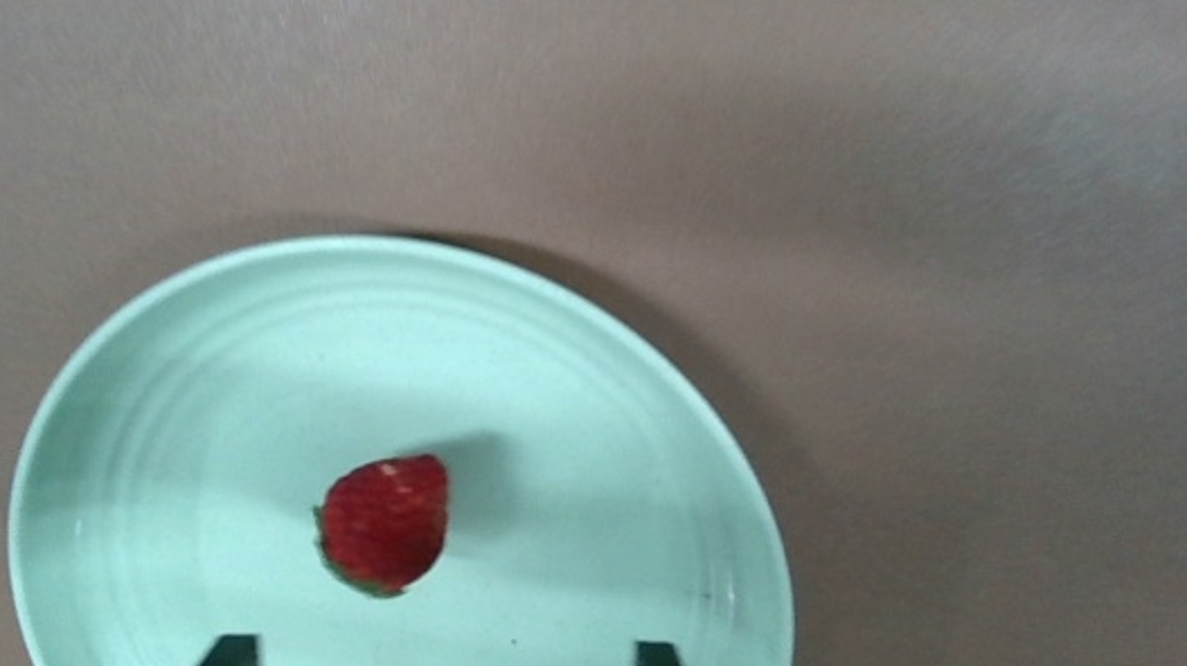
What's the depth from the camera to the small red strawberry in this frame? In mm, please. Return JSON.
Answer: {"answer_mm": 194}
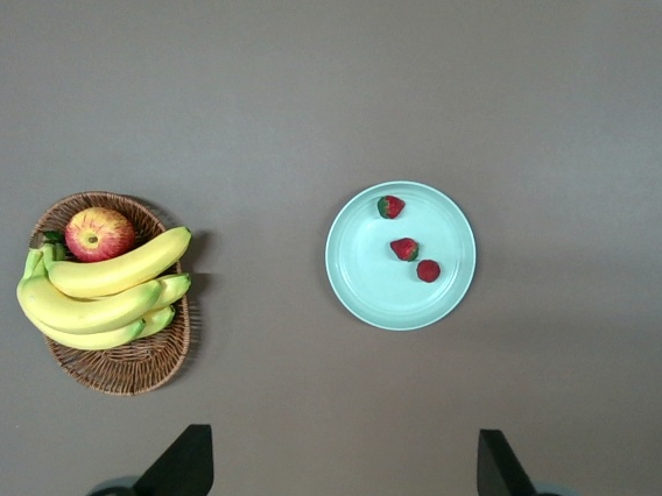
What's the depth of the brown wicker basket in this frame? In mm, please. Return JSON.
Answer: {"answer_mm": 642}
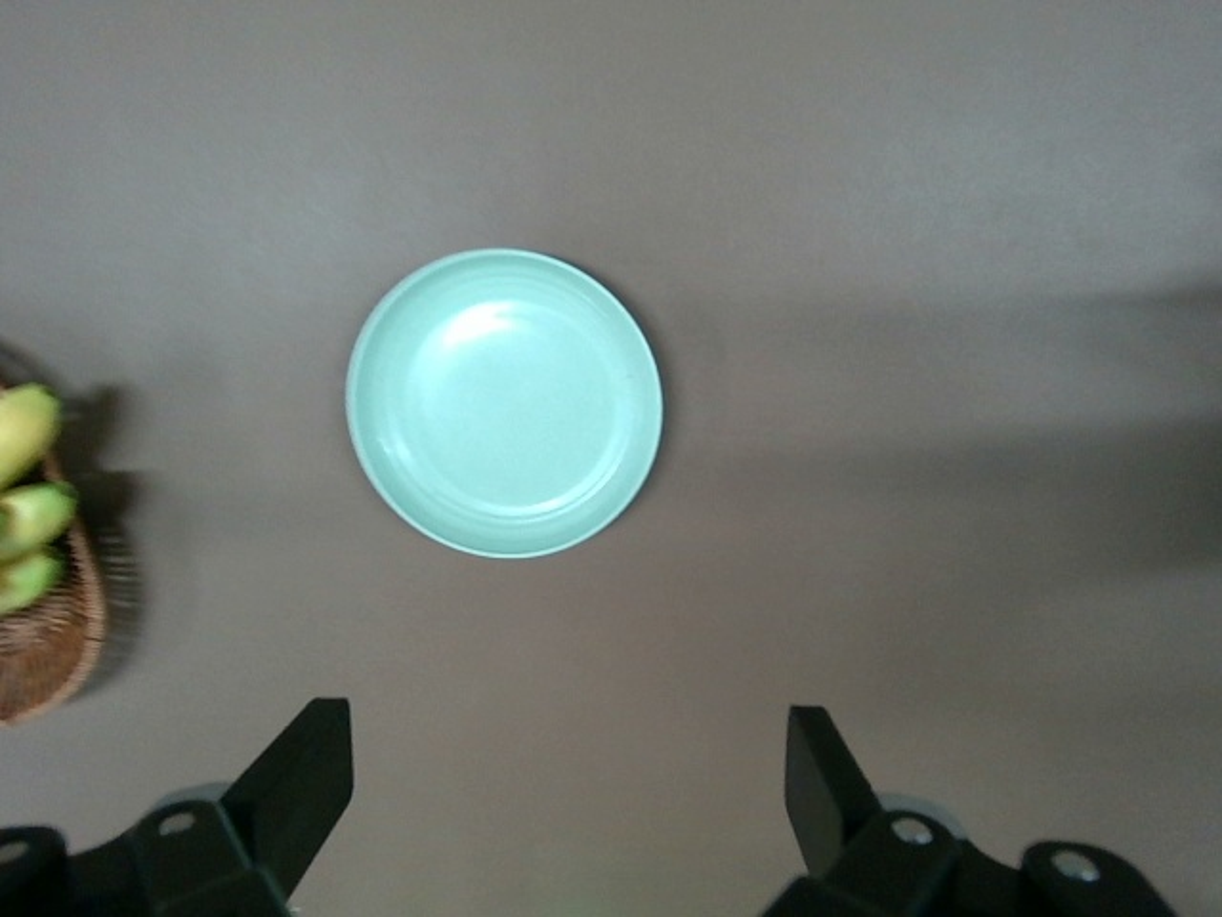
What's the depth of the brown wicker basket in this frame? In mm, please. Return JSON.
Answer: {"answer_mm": 526}
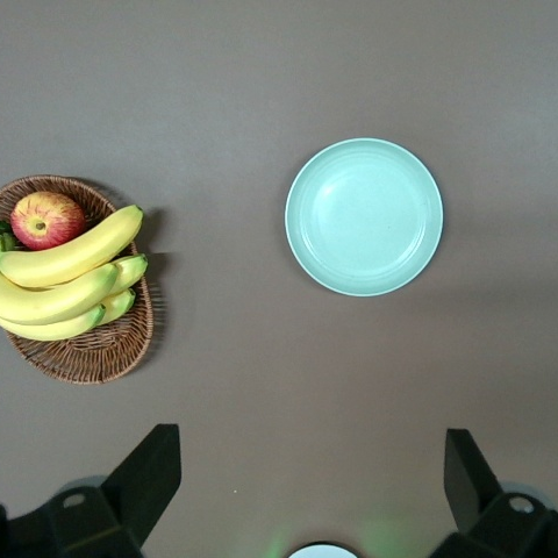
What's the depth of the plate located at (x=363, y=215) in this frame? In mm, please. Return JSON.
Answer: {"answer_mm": 589}
